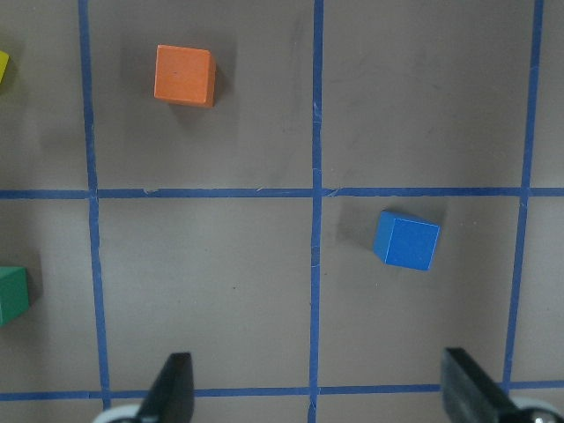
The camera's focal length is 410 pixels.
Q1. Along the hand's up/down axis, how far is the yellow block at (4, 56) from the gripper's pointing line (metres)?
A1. It's 0.186 m up.

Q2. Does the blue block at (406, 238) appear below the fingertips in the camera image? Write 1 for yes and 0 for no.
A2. 0.

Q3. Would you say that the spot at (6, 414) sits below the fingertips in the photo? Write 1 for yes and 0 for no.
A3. 1.

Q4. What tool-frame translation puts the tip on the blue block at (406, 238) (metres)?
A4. Estimate: 0.113 m right, 0.002 m up and 0.261 m forward.

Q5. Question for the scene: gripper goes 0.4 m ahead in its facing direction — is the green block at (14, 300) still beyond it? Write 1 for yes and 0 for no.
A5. 0

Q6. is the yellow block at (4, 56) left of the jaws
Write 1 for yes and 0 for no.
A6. 1

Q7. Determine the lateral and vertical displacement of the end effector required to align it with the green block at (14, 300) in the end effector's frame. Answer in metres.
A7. The in-plane displacement from the gripper axis to the green block at (14, 300) amounts to 0.300 m left and 0.067 m down.

